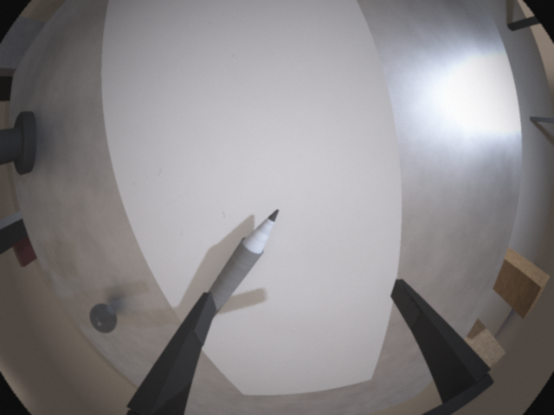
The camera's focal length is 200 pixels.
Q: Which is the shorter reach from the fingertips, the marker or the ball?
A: the marker
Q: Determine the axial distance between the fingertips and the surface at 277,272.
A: 4 cm
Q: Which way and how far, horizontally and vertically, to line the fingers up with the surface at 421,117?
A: right: 8 cm / up: 11 cm
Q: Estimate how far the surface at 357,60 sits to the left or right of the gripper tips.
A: right: 3 cm
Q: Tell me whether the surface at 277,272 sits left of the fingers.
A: yes
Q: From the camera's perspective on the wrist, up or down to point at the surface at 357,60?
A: up
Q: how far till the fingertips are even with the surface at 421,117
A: 4 cm
